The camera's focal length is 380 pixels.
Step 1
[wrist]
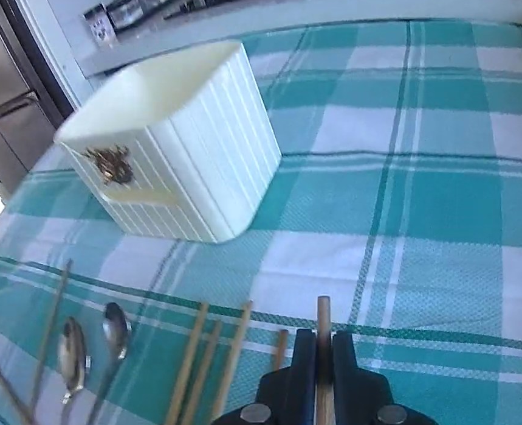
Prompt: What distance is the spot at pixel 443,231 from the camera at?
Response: approx. 0.252 m

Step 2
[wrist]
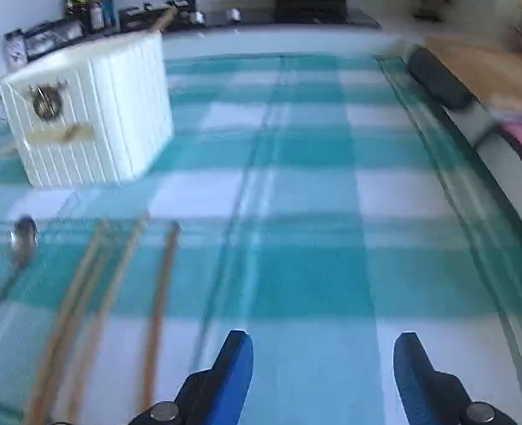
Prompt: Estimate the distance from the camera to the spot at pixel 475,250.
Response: approx. 0.232 m

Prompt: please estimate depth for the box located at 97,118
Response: approx. 0.309 m

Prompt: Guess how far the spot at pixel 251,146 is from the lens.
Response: approx. 0.391 m

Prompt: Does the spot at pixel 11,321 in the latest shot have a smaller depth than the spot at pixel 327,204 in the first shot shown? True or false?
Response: true

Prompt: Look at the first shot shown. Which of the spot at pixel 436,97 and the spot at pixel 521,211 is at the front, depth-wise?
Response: the spot at pixel 521,211

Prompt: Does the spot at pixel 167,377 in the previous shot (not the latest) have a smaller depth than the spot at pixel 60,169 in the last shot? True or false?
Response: true

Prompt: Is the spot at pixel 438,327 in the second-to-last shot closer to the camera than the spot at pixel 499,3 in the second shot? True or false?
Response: true

